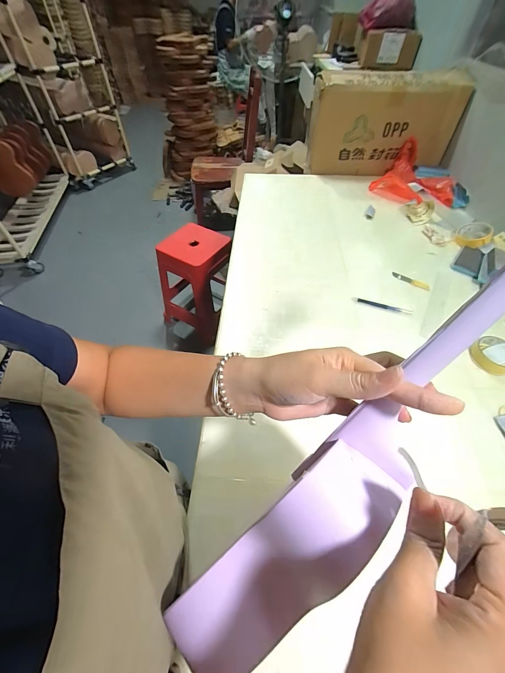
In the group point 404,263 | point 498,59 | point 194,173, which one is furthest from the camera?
point 194,173

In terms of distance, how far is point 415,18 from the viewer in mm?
1232

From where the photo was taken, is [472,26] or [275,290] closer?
[275,290]

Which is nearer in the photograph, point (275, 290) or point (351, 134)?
point (275, 290)

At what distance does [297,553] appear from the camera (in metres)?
0.20

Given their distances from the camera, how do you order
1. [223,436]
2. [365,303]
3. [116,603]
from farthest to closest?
[365,303] > [223,436] > [116,603]

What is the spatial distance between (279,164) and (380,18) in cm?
66.4

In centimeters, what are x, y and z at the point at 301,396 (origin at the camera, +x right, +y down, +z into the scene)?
(3.4, 4.2, 19.8)

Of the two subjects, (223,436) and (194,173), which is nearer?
(223,436)

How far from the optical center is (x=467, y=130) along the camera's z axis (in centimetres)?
96.1

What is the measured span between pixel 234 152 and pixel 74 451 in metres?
2.83

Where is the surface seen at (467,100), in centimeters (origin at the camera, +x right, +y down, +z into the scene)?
(71.8, -78.8, 94.2)

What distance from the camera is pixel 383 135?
1019 mm

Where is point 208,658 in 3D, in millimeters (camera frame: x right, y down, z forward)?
(-36, 259, 227)

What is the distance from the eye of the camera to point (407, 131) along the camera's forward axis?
3.333 feet

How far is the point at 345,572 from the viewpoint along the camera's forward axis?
18.4 centimetres

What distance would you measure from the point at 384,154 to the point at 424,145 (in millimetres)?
178

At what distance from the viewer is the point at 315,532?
0.618ft

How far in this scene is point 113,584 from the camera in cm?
16.1

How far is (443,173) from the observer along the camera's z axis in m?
1.02

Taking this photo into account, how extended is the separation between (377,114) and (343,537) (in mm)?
1346

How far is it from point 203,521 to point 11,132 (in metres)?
2.60

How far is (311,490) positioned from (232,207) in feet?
5.07
